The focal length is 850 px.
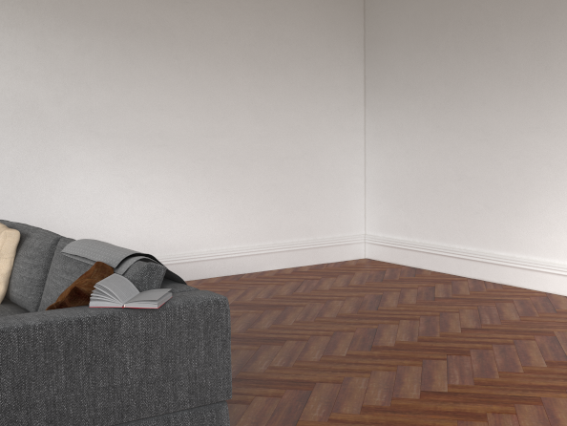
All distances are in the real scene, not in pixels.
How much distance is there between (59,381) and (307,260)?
5.15m

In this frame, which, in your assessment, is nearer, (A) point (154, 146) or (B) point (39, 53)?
(B) point (39, 53)

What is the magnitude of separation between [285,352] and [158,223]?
2560 millimetres

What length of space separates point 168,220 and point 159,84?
1164 millimetres

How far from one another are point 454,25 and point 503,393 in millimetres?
4016

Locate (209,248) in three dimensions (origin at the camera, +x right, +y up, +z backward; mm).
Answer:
(-663, -320, -7546)

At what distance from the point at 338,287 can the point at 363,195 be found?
1.73m

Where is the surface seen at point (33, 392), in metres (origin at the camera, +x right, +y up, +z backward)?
(-0.92, -0.66, -3.08)

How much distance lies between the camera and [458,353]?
500cm

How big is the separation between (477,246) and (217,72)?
2.73 m

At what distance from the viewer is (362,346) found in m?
5.19

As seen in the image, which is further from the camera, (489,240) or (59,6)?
(489,240)

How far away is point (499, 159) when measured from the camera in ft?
23.3

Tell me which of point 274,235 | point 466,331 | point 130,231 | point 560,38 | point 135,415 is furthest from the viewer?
point 274,235

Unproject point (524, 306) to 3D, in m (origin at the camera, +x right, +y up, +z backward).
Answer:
(1.76, -0.68, -6.28)

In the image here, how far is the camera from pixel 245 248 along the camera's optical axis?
7755 millimetres

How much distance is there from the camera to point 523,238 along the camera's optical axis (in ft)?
22.8

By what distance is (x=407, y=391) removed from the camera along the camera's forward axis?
4.32m

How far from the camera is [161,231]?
7263 millimetres

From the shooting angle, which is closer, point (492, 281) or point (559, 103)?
point (559, 103)

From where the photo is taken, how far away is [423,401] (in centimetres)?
416

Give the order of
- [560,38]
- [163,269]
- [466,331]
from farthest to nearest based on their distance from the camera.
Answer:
1. [560,38]
2. [466,331]
3. [163,269]

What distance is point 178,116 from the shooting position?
7262 millimetres
